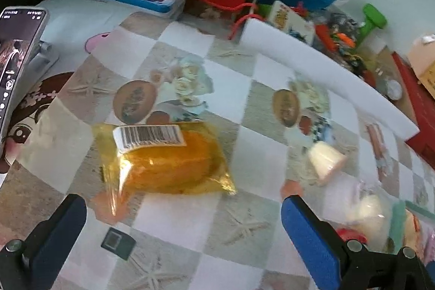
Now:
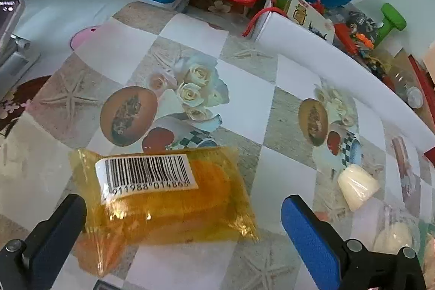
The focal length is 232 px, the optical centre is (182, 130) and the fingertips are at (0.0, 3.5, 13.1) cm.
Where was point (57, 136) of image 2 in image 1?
[79, 117]
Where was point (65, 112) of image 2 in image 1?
[85, 99]
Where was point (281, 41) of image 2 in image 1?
[262, 43]
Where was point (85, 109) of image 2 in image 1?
[101, 97]
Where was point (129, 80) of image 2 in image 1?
[134, 75]
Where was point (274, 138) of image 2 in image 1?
[250, 120]
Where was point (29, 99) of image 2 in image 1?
[55, 90]
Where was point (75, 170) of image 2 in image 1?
[95, 139]
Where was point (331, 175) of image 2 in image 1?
[302, 151]
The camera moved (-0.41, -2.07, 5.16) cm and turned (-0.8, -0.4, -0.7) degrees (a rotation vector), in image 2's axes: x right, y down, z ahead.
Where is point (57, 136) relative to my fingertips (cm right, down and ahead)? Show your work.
Same point in image 1: (79, 117)
Lens distortion: too large to triangulate
Depth by eye ≈ 14.6 cm
Right of the camera ≈ -8.8 cm
Down from the camera ≈ 0.4 cm
Offset = (right, down, depth) - fingertips = (-8.8, 0.4, 14.6) - (0.0, 3.5, 13.1) = (-8.8, -3.1, 1.5) cm
Is that point where the fingertips would close? no
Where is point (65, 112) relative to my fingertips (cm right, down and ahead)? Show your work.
Same point in image 1: (85, 99)
Lens distortion: too large to triangulate
Depth by eye ≈ 15.4 cm
Right of the camera ≈ -8.6 cm
Down from the camera ≈ -1.3 cm
Offset = (right, down, depth) - fingertips = (-8.6, -1.3, 15.4) - (0.0, 3.5, 13.1) = (-8.6, -4.8, 2.3) cm
Is that point where the fingertips would close? no
